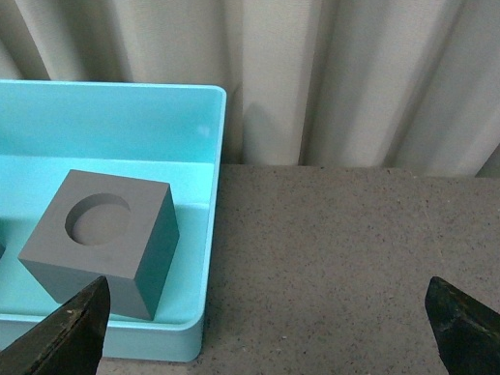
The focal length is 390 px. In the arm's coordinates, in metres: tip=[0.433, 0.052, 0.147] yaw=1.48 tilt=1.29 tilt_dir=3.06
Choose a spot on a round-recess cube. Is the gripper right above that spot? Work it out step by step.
Round-recess cube: pixel (103, 240)
Where the gripper would land: below the image
Gap right in the image ≈ -0.110 m
Gap up in the image ≈ 0.130 m
Image right, in the arm's axes = (cos(yaw), sin(yaw)) = (cos(1.48), sin(1.48)) = (0.091, 0.996)
Image up, in the arm's axes = (-sin(yaw), cos(yaw)) = (-0.996, 0.091)
Move = gap right * image right + gap up * image up = -0.110 * (0.091, 0.996) + 0.130 * (-0.996, 0.091) = (-0.139, -0.098) m
Goal = tip + move = (0.433, 0.052) + (-0.139, -0.098) = (0.294, -0.046) m
Length of the move = sqrt((-0.139)^2 + (-0.098)^2) = 0.170 m
Lined up (within 0.02 m)? 0.170 >= 0.02, so no
